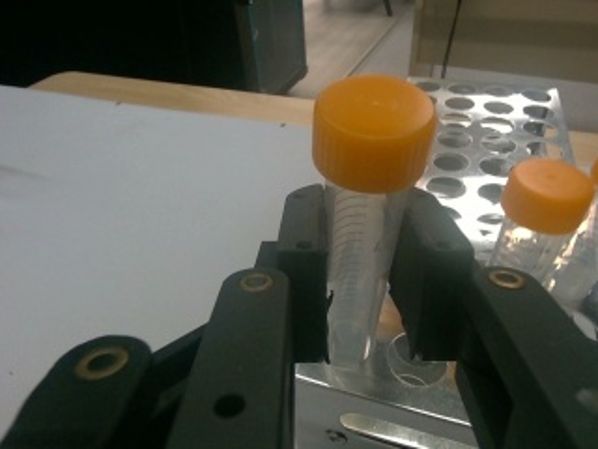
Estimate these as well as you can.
1. The spot at (141, 42) is how far from the camera? (in inches) Round it.
52
2. For this image, determine the depth of the spot at (565, 40). (in inches) Round it.
45
3. Is the spot at (159, 184) in excess of 20 in from the lens?
No.
